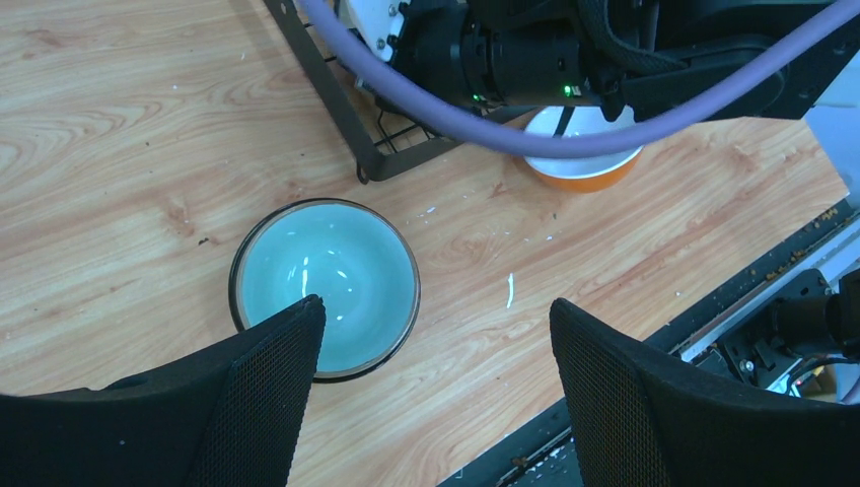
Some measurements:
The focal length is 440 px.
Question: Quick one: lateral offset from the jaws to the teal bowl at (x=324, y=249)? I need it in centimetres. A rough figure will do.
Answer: Seen from the wrist camera, the teal bowl at (x=324, y=249) is offset from the fingertips by 9 centimetres to the left.

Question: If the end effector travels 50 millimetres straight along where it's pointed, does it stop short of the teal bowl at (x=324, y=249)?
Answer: Yes

